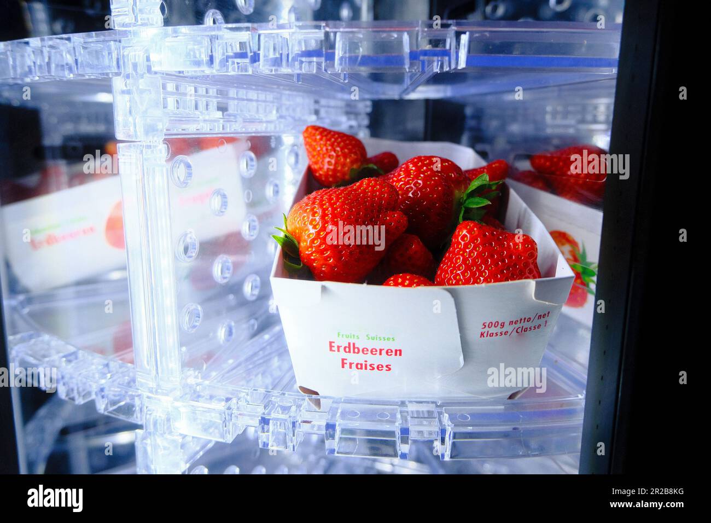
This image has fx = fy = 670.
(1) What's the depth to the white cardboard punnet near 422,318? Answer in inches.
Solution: 11.1 inches
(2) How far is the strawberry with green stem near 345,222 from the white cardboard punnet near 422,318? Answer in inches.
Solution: 2.3 inches
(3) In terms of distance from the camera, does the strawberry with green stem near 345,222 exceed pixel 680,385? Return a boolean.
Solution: true
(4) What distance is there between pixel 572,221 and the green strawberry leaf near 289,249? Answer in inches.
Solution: 6.7 inches
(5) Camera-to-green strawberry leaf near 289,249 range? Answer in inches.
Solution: 12.5 inches
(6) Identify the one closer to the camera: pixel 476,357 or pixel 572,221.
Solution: pixel 476,357
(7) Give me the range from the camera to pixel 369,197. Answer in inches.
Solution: 12.6 inches
